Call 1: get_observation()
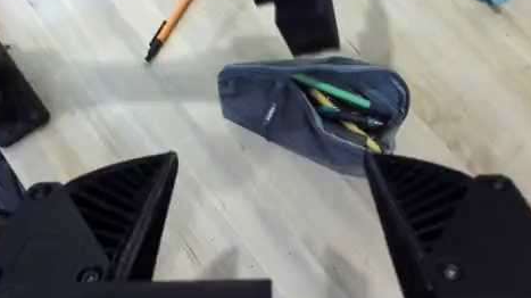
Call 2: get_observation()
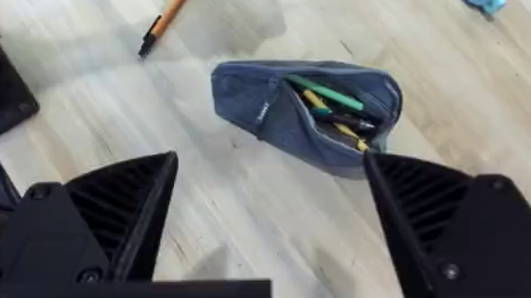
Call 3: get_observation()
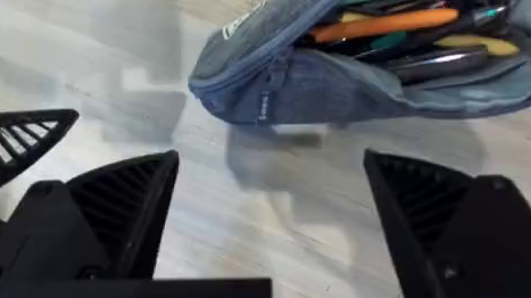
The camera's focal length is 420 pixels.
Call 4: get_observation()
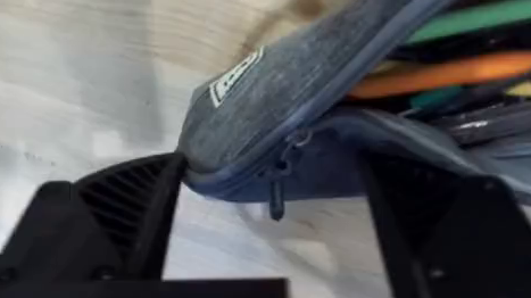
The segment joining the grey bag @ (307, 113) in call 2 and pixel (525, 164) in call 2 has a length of 320 millimeters.
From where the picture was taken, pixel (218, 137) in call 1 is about 534 millimeters away.
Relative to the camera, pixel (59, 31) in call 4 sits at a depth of 265 millimeters.
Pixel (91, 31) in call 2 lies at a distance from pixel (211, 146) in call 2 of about 226 millimeters.
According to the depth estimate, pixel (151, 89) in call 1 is 545 millimeters from the camera.
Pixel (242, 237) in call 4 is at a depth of 280 millimeters.
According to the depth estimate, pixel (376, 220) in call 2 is 523 millimeters from the camera.
